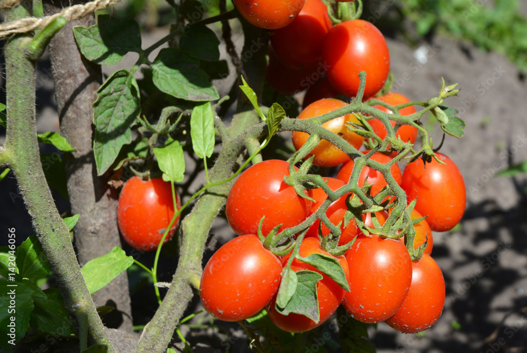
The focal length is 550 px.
Measured in 3D, the distance from the ripe red tomato at <323, 292> to the serrated green leaf at <114, 117> is 17.8cm.
The point at <23, 139> sits 28.7cm from the camera.
Seen from the camera, of the serrated green leaf at <114, 117> and the cluster of red tomatoes at <360, 264> the further one is the serrated green leaf.
The depth of the ripe red tomato at <323, 292> is 30.2cm.
The camera sees the point at <76, 100> at a depth of 37.6cm.
The point at <136, 211> appears at a camera distance of 39.7cm.
